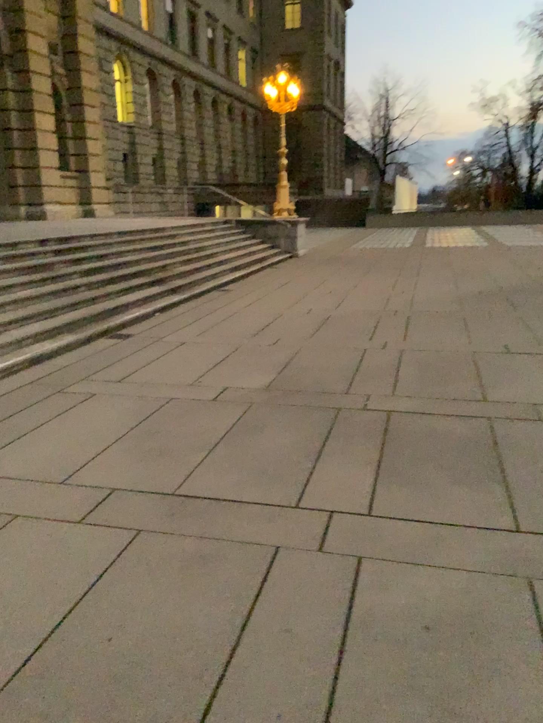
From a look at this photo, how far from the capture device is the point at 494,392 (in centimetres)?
499

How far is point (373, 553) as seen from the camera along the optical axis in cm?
288

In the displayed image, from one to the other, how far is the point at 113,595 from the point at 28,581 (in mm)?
431

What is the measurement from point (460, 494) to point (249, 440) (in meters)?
1.53

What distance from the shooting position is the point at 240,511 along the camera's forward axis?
331 cm

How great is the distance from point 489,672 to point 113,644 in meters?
1.39

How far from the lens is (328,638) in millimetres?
2314

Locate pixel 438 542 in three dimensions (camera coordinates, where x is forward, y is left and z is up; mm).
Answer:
(2938, -821, -923)

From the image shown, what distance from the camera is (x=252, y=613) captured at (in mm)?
2480

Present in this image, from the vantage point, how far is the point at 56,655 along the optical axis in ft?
7.45

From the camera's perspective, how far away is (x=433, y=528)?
3068mm

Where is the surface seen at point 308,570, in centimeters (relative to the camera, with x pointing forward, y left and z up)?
(276, -17, -100)

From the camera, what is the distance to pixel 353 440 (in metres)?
4.24

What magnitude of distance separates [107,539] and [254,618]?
97 cm

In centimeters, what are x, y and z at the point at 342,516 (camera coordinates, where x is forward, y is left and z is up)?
(323, -39, -88)

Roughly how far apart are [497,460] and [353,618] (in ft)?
5.99

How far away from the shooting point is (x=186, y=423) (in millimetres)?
4664
